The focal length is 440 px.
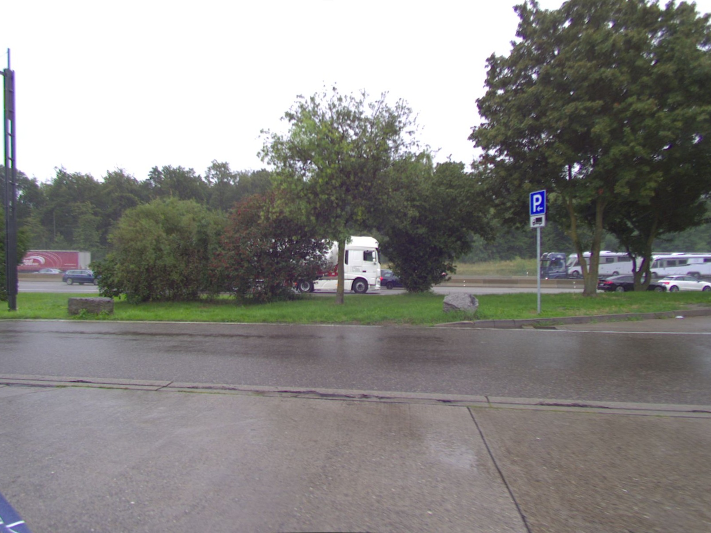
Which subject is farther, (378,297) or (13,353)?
(378,297)

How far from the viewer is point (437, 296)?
17.5 metres

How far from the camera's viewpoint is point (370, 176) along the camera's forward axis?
13.8 m

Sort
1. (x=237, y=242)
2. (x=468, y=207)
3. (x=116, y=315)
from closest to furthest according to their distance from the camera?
1. (x=116, y=315)
2. (x=237, y=242)
3. (x=468, y=207)

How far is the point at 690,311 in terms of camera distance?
40.0 feet

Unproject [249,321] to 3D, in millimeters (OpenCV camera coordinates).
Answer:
(-2950, 1487, 12172)

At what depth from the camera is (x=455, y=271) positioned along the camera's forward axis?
701 inches

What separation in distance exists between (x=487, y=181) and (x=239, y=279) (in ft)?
30.6

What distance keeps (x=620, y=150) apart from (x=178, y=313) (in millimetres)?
13974

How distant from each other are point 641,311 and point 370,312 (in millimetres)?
6896

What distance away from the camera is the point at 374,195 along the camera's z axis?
14.1 meters

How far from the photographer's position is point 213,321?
12327mm

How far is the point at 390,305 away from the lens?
48.2ft

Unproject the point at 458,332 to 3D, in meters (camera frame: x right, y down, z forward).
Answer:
(2.23, 1.39, 9.81)

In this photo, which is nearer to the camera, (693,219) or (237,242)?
(237,242)

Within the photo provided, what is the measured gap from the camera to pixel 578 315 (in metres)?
11.4

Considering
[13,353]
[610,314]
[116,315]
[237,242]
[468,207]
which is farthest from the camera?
[468,207]

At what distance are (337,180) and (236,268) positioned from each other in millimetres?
5133

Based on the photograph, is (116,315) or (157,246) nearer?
(116,315)

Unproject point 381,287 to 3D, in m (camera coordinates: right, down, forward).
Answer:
(2.22, 1.75, 38.21)

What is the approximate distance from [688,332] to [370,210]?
8.84 m

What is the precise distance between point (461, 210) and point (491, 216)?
1295 millimetres

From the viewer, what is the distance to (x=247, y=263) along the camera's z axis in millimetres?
15838
